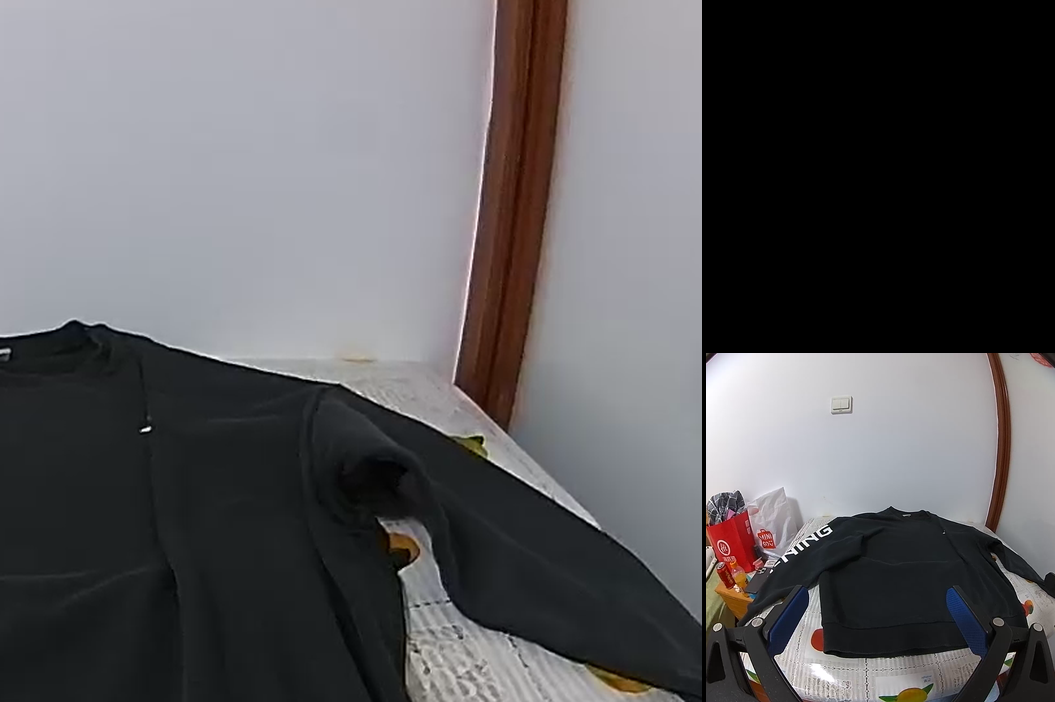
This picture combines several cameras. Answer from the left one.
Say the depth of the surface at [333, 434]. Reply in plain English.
I'd say 0.606 m.

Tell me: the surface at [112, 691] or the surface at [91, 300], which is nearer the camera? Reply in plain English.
The surface at [112, 691] is closest.

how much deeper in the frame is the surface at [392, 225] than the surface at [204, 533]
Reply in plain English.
About 0.402 m further away.

